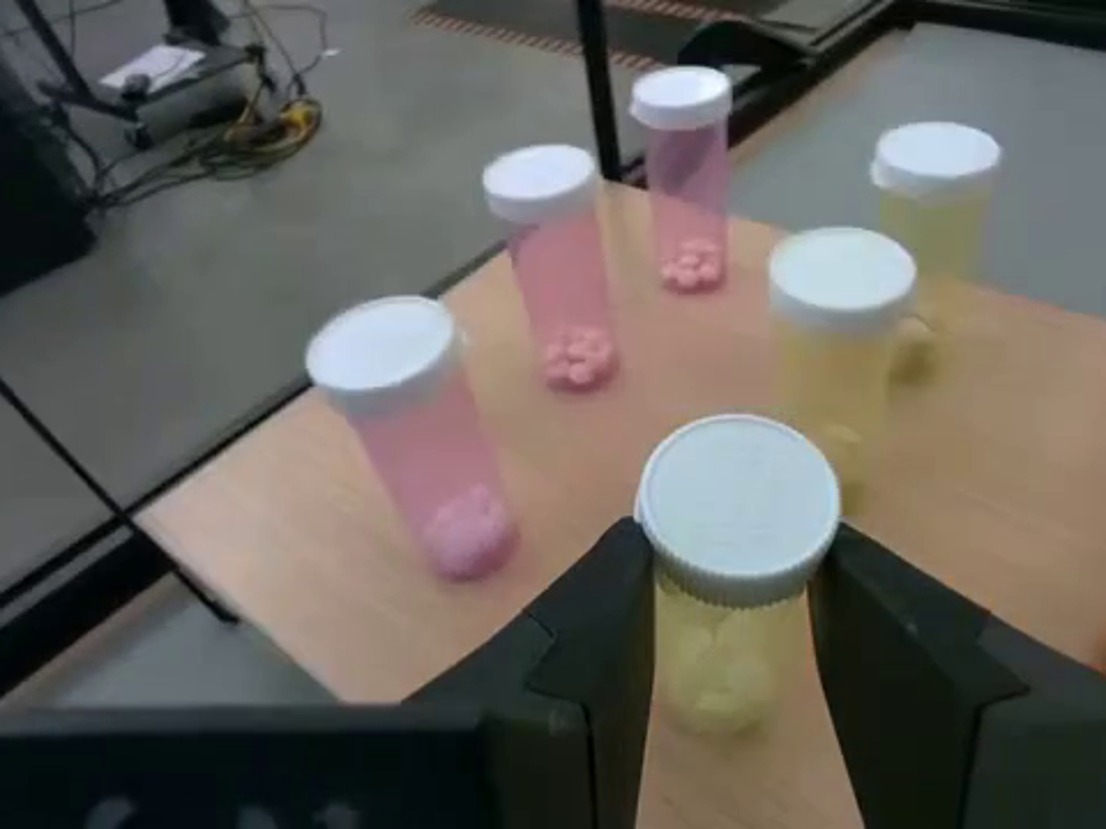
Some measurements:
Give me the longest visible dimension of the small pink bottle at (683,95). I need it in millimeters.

57mm

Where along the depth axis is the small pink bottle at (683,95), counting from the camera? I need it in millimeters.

186mm

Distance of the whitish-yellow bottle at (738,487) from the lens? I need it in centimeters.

8.7cm

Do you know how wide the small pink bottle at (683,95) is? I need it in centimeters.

2.2cm

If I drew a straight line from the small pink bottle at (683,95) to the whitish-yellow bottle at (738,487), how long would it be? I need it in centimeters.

13.4cm

